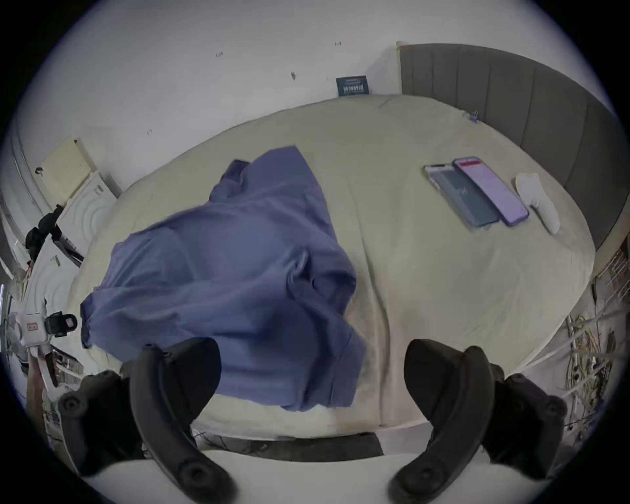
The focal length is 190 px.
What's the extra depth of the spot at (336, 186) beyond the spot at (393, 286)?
102 mm
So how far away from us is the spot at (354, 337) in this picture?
149 mm
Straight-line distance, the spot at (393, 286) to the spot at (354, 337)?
64 mm
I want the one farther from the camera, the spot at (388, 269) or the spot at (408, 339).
The spot at (388, 269)
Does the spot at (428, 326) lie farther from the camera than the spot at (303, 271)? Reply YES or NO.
NO
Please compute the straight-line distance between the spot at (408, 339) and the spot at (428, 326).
23 mm
